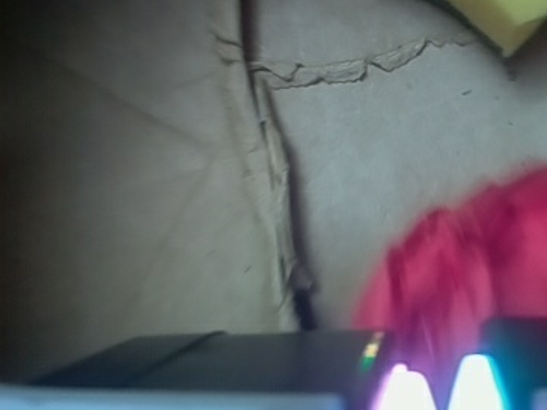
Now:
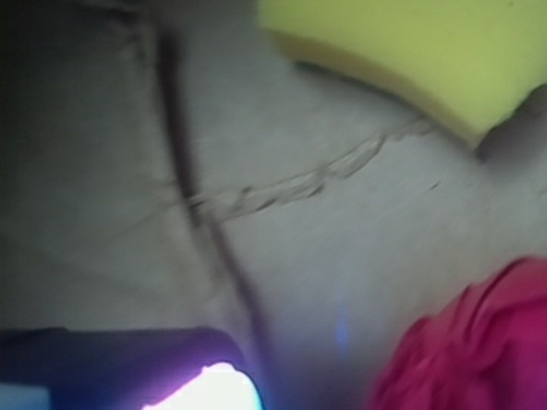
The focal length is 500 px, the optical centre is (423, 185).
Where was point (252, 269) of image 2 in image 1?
[293, 135]
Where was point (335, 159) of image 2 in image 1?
[382, 51]
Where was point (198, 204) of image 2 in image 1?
[255, 70]
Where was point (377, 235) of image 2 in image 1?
[409, 125]
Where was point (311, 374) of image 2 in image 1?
[330, 237]
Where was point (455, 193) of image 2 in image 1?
[485, 100]
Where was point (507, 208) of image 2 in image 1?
[529, 121]
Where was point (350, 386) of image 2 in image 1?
[364, 254]
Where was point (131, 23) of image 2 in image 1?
out of view
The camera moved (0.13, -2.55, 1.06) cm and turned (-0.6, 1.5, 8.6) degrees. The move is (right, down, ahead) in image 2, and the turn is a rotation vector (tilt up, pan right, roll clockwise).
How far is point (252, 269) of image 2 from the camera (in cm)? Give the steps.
In image 1: (293, 135)
Lens distortion: small
Corrected for the turn = (293, 135) rotated by (0.6, -1.5, -8.6) degrees = (272, 151)
Parallax in y = 151 - 269 = -118 px
Pixels from centre = 151 - 185 = -34 px
Depth = (focal length * move down - pixels from centre * move ahead) / parallax = (500 * (-2.55) - (-34) * 1.06) / (-118) = (-1275 - (-36.04)) / (-118) = -1238.96 / (-118) = 10.5 cm
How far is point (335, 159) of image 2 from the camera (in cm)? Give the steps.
In image 1: (382, 51)
Lens distortion: small
Corrected for the turn = (382, 51) rotated by (0.6, -1.5, -8.6) degrees = (349, 54)
Parallax in y = 54 - 159 = -105 px
Pixels from centre = 54 - 185 = -131 px
Depth = (focal length * move down - pixels from centre * move ahead) / parallax = (500 * (-2.55) - (-131) * 1.06) / (-105) = (-1275 - (-138.86)) / (-105) = -1136.14 / (-105) = 10.8 cm
